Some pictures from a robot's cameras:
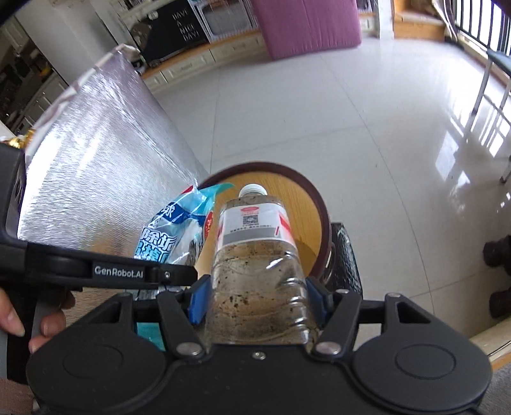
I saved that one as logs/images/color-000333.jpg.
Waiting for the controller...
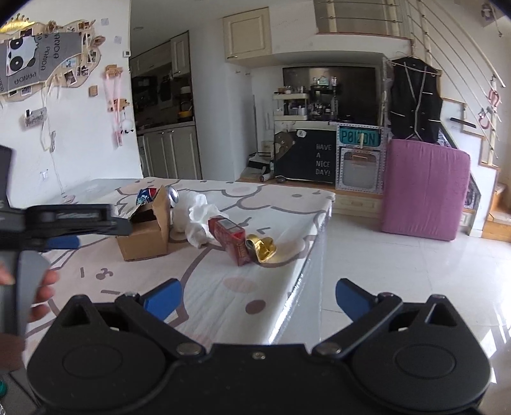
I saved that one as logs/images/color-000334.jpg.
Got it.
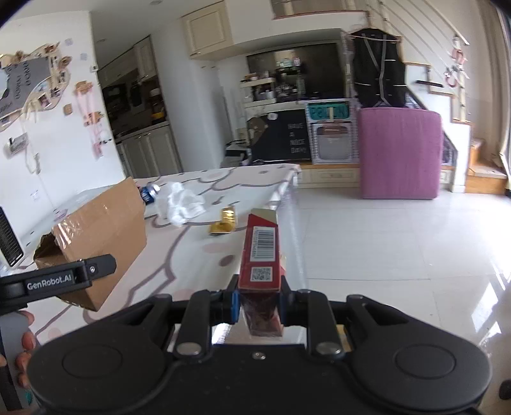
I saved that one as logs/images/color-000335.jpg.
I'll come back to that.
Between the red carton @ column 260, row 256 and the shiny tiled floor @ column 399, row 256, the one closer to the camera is the red carton.
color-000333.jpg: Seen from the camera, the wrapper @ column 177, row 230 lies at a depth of 27.3 centimetres.
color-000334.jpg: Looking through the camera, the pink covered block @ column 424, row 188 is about 150.3 centimetres away.
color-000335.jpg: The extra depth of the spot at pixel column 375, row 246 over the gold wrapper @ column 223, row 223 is 98.4 centimetres.
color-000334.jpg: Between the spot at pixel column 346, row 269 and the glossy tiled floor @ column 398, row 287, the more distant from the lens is the spot at pixel column 346, row 269.
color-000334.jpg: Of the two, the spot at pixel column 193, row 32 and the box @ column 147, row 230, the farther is the spot at pixel column 193, row 32.
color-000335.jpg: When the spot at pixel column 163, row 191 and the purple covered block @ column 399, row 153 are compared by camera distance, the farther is the purple covered block @ column 399, row 153.
